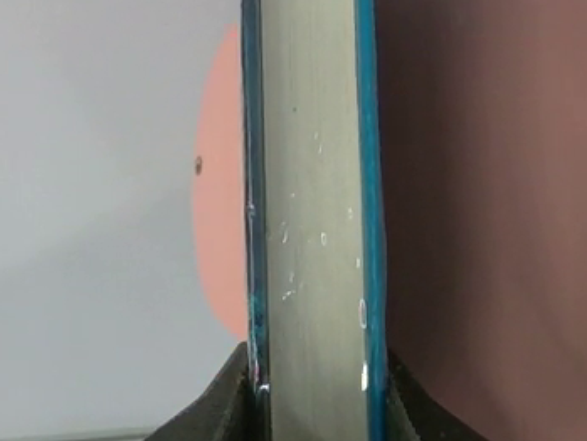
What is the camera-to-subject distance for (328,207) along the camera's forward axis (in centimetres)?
11.4

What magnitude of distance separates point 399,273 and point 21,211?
53.8 cm

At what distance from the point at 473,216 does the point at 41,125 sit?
1.637 ft

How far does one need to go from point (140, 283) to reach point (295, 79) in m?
0.656

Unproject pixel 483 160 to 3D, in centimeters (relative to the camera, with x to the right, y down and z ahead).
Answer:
(5.0, -1.5, 17.0)

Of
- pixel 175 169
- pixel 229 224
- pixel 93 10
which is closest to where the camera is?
pixel 229 224

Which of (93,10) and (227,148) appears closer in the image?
(227,148)

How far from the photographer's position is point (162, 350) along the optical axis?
0.835m

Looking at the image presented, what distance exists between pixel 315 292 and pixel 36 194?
0.576m

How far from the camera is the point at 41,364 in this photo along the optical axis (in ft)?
2.584

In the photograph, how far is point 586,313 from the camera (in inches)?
5.56

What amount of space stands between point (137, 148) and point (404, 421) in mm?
563

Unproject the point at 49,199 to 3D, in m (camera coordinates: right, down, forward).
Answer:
(-0.231, -0.019, 0.639)

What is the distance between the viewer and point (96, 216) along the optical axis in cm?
66.6

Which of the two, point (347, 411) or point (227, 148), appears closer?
point (347, 411)

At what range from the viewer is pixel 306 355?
10.8 cm

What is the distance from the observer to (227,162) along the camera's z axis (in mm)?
394

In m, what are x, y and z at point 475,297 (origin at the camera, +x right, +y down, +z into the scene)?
(0.047, 0.020, 0.167)

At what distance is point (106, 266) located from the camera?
28.11 inches

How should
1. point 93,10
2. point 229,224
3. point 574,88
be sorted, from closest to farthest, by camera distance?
point 574,88
point 229,224
point 93,10

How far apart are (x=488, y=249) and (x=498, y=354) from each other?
0.087 ft

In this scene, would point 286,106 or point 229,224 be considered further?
point 229,224

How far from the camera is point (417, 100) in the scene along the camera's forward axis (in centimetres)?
19.0
